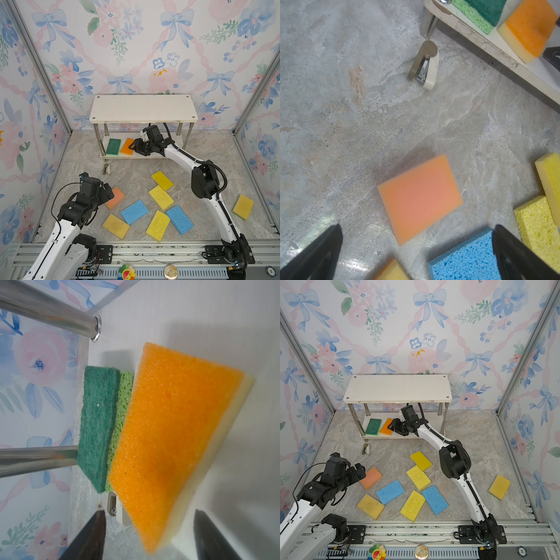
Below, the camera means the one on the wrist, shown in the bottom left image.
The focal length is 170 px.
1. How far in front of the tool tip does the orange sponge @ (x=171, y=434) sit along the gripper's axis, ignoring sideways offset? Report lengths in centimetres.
2.2 centimetres.
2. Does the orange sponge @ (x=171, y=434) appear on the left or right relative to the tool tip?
Right.
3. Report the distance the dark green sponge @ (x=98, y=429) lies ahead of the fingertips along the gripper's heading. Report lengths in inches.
3.5 inches.
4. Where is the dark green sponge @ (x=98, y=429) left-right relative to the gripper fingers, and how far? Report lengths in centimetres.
Left by 5.0 centimetres.
